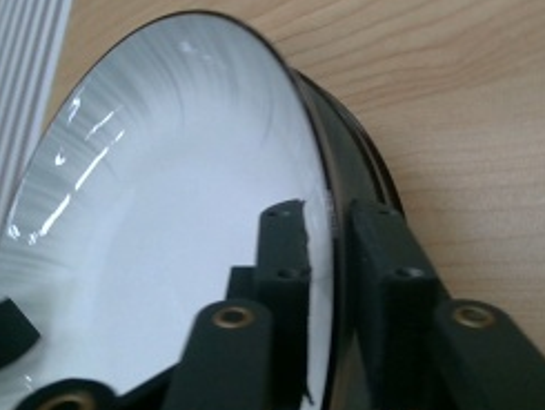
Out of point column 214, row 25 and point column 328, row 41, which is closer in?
I'd say point column 214, row 25.
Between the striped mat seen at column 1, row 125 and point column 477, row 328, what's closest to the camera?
Looks like point column 477, row 328.
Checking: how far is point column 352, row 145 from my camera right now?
Roughly 11.8 cm from the viewpoint.
